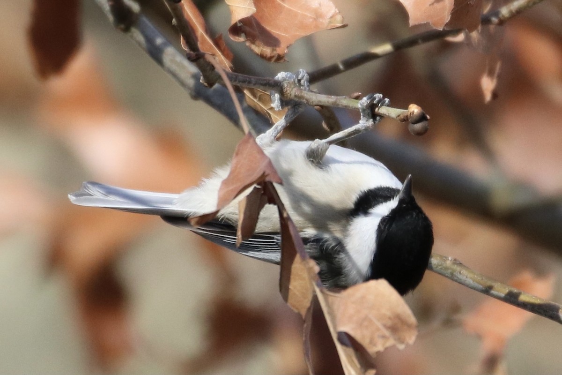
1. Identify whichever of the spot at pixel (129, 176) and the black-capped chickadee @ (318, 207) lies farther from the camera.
The spot at pixel (129, 176).
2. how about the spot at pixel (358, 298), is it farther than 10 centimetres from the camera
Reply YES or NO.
YES.
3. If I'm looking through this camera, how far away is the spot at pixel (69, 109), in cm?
35.9 centimetres.
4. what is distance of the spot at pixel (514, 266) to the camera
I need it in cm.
39.5 centimetres.
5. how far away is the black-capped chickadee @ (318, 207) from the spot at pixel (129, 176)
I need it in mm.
101 millimetres.
